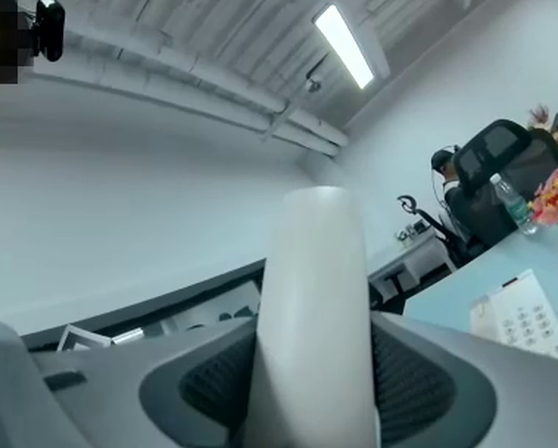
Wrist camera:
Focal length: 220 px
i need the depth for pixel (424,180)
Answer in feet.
8.5
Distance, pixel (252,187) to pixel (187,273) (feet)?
3.9
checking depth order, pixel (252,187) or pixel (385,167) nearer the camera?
pixel (252,187)
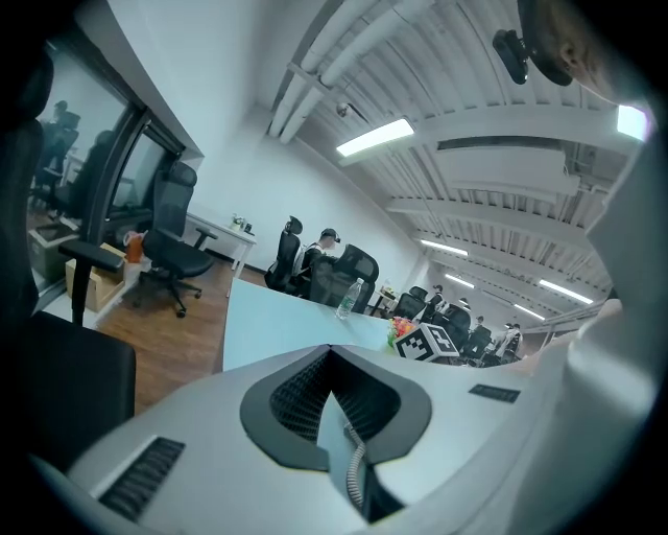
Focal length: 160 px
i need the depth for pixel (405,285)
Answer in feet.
16.6
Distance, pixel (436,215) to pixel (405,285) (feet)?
9.0
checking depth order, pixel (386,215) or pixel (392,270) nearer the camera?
pixel (386,215)
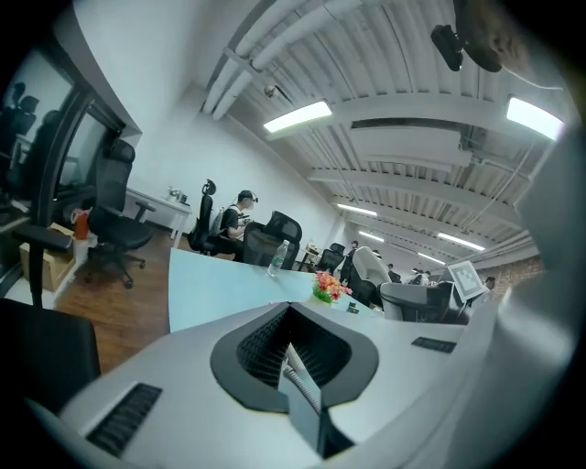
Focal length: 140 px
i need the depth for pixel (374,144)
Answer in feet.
5.7
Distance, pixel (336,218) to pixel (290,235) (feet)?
15.4
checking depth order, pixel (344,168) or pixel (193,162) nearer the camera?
pixel (193,162)
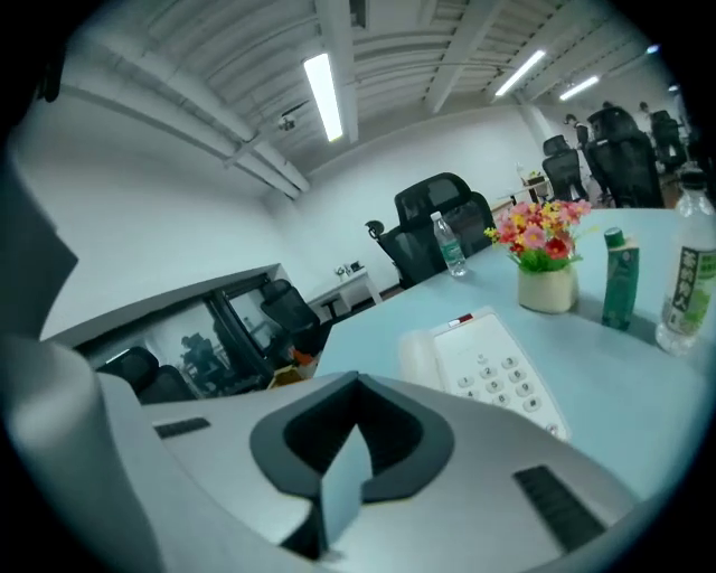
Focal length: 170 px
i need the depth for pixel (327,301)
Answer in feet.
6.7
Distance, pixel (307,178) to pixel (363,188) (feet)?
3.5
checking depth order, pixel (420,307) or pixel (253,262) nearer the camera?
pixel (420,307)
